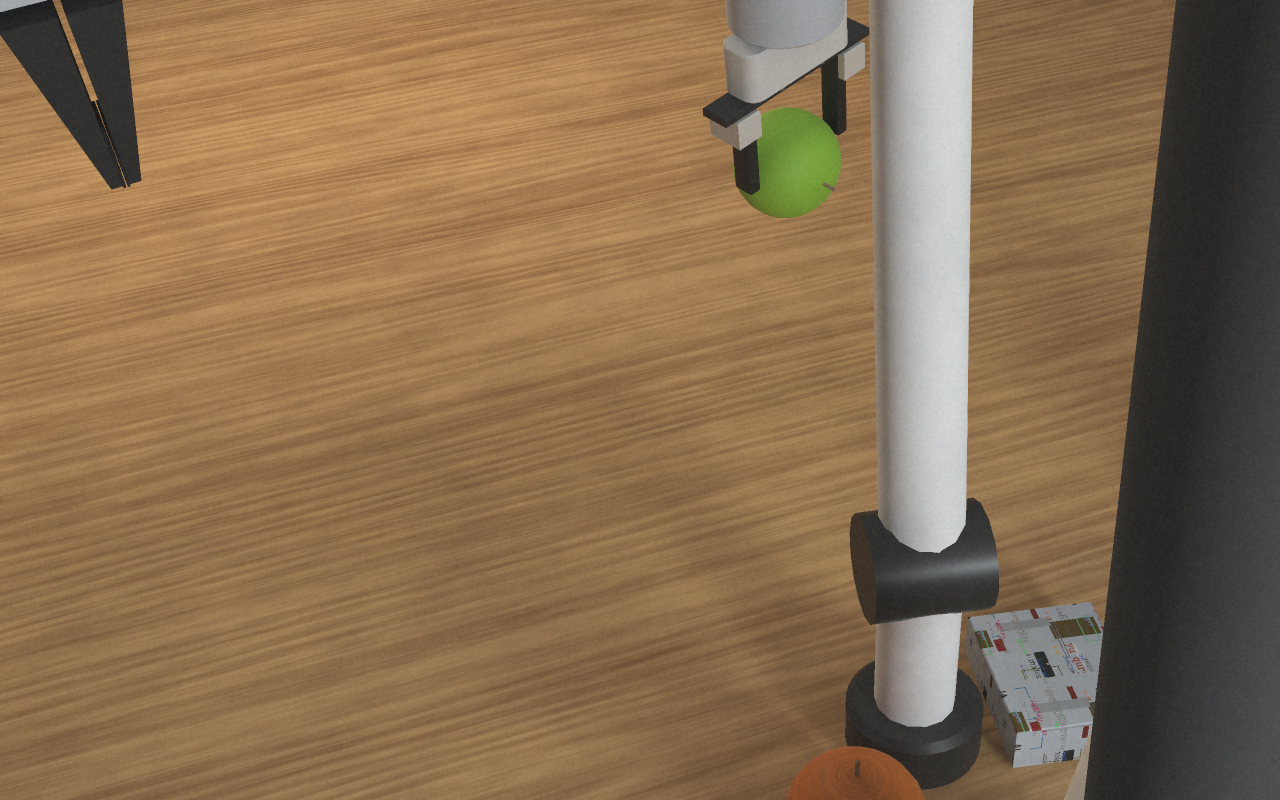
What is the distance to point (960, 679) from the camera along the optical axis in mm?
764

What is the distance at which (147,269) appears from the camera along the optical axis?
4.192 feet

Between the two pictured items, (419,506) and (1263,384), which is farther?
(419,506)

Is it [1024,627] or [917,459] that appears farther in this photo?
[1024,627]

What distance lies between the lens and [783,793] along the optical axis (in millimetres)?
754

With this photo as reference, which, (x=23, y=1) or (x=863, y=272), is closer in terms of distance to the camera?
(x=23, y=1)

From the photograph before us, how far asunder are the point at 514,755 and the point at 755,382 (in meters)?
0.381

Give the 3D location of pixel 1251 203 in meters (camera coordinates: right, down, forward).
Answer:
(0.134, -0.043, 0.312)

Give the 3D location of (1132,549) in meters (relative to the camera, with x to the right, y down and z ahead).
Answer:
(0.134, 0.041, 0.389)

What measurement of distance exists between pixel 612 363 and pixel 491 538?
21.4cm

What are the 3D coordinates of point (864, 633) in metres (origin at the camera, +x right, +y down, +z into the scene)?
(0.133, 0.138, 0.845)

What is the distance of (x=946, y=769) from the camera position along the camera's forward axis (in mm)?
738

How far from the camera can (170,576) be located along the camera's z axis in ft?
3.058

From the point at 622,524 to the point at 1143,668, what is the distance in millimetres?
562

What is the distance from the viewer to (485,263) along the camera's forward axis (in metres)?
1.243

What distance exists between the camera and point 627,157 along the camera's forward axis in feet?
4.579

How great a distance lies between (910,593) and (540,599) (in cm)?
28.8

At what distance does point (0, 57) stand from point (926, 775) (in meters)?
1.507

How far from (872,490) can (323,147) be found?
2.532ft

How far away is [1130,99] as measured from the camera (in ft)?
4.666

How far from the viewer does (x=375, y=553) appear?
0.936 m

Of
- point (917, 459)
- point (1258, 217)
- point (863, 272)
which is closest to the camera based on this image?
point (1258, 217)

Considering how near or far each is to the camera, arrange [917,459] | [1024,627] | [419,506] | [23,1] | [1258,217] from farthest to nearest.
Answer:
[419,506] → [1024,627] → [917,459] → [23,1] → [1258,217]
